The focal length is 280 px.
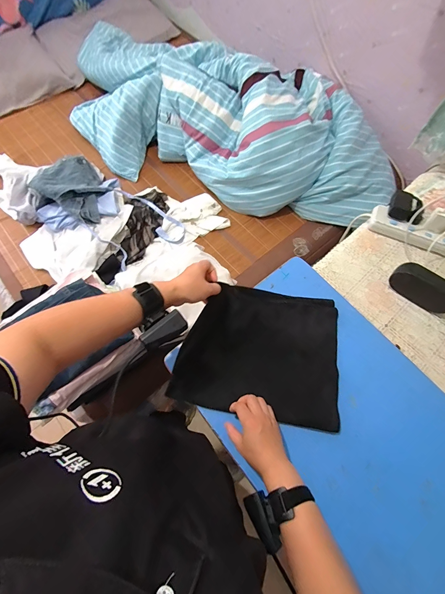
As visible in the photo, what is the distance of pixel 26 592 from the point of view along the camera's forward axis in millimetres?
124

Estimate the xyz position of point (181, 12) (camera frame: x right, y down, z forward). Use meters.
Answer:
(-0.238, -1.638, 1.619)

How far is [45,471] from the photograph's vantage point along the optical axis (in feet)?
0.61

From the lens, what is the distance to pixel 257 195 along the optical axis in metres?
1.08

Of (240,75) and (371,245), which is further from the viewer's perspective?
(240,75)

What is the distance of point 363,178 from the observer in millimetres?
1060

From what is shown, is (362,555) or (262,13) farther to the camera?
(262,13)

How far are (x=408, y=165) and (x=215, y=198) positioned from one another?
0.83 m

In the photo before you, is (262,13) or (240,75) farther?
(262,13)

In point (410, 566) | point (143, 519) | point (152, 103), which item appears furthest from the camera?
point (152, 103)

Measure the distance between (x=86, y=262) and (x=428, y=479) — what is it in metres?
1.11

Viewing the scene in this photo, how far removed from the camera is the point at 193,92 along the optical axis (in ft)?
3.51

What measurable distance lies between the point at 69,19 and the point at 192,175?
1279 mm

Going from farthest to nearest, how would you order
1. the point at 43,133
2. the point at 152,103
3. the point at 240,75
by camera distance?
the point at 43,133 → the point at 152,103 → the point at 240,75

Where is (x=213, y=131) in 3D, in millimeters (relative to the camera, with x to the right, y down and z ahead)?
(-37, -652, 1109)

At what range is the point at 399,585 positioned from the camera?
0.44m

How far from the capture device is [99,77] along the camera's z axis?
1.44 metres

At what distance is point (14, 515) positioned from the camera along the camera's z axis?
15.9 cm

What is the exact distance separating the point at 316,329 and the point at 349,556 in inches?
15.13

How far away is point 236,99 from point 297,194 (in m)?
0.44

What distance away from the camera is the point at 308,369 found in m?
0.55

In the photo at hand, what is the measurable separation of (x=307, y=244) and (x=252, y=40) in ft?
3.60

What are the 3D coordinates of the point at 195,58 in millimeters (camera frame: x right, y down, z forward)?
(-114, -1015, 1197)
